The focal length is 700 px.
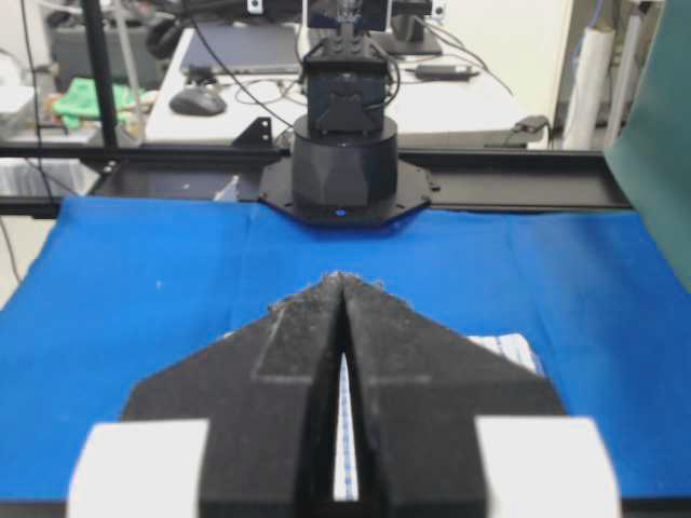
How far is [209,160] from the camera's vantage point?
831 mm

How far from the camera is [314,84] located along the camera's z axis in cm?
62.7

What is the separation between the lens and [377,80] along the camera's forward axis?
623 millimetres

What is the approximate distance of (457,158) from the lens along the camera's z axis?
821 mm

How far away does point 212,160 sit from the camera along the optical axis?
831mm

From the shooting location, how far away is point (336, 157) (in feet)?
2.16

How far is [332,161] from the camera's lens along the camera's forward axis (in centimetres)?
66.1

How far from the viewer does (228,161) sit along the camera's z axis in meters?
0.83

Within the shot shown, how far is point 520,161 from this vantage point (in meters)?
0.83
